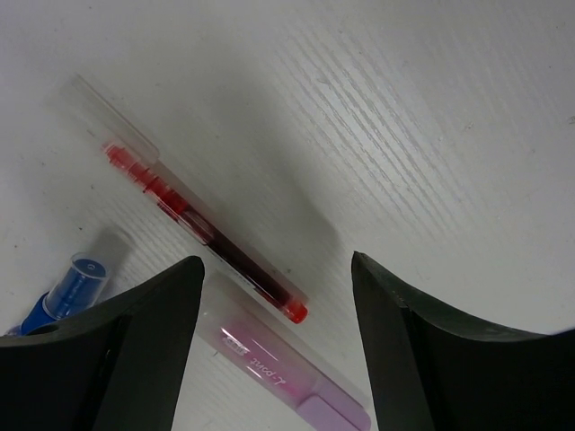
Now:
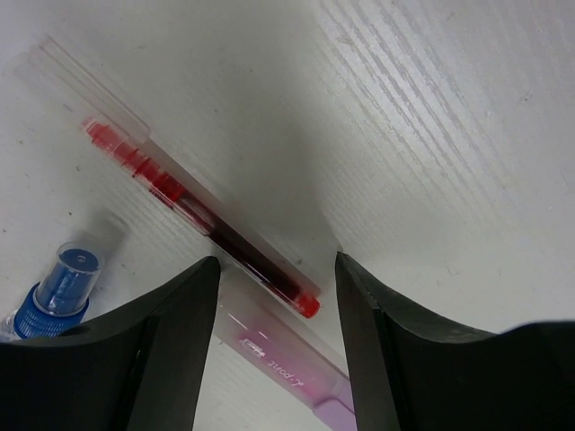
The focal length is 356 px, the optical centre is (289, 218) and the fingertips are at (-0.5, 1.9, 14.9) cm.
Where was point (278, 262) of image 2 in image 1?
[269, 271]
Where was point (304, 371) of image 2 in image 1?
[286, 369]
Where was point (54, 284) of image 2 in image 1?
[65, 289]
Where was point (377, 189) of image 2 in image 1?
[354, 203]
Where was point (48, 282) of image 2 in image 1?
[59, 289]
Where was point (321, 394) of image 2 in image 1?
[303, 392]
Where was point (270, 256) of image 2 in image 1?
[262, 265]
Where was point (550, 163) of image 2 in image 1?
[494, 180]
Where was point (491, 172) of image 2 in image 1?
[449, 188]
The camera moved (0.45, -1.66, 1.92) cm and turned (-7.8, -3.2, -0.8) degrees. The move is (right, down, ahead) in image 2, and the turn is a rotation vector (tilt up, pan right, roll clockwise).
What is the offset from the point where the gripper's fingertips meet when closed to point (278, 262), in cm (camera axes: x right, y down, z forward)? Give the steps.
In image 1: (269, 271)
Lens distortion: small
With the camera's turn undone = (269, 271) rotated by (7.8, 3.2, 0.8) degrees = (289, 222)
Parallax in y = 222 - 262 = -40 px
Pixels from centre = 222 - 218 = 4 px
Depth = (focal length * move down - pixels from centre * move ahead) / parallax = (356 * (-1.66) - 4 * 1.92) / (-40) = (-590.96 - 7.68) / (-40) = -598.64 / (-40) = 15.0 cm
Right of the camera = (x - centre x) * depth / focal length = (278 - 289) * 15.0 / 356 = -0.5 cm
Down from the camera = (y - centre y) * depth / focal length = (262 - 218) * 15.0 / 356 = 1.9 cm
From the fingertips = (right, down, depth) - fingertips = (-0.5, 1.9, 15.0) - (-0.5, 1.9, 14.9) = (0.0, 0.0, 0.1) cm
Would the fingertips close on that exact spot? yes
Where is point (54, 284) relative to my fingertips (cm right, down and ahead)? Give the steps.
In image 1: (65, 289)
Lens distortion: small
With the camera's turn undone = (65, 289) rotated by (7.8, 3.2, 0.8) degrees = (95, 235)
Parallax in y = 235 - 284 = -49 px
Pixels from centre = 235 - 218 = 17 px
Depth = (focal length * move down - pixels from centre * move ahead) / parallax = (356 * (-1.66) - 17 * 1.92) / (-49) = (-590.96 - 32.64) / (-49) = -623.6 / (-49) = 12.7 cm
Right of the camera = (x - centre x) * depth / focal length = (54 - 289) * 12.7 / 356 = -8.4 cm
Down from the camera = (y - centre y) * depth / focal length = (284 - 218) * 12.7 / 356 = 2.4 cm
From the fingertips = (right, down, depth) - fingertips = (-8.4, 2.4, 12.7) - (-0.5, 1.9, 14.9) = (-7.9, 0.5, -2.2) cm
Would the fingertips close on that exact spot? no
